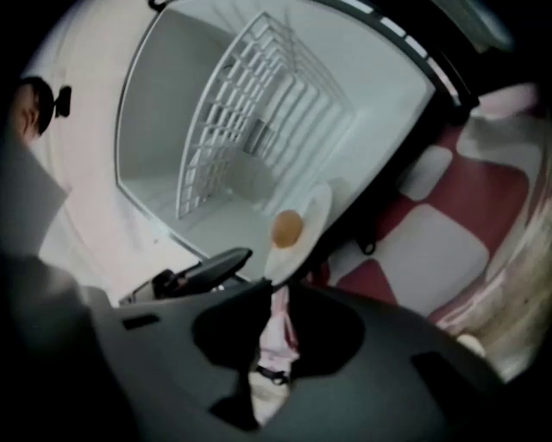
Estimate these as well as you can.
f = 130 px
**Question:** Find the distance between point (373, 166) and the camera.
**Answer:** 10.5 centimeters.

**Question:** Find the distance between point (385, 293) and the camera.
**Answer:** 8.1 centimeters.

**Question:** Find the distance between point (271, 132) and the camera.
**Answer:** 27.3 centimeters.

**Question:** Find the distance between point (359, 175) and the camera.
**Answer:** 12.2 centimeters.

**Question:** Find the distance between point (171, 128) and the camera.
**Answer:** 22.4 centimeters.

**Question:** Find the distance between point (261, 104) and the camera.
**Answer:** 23.9 centimeters.

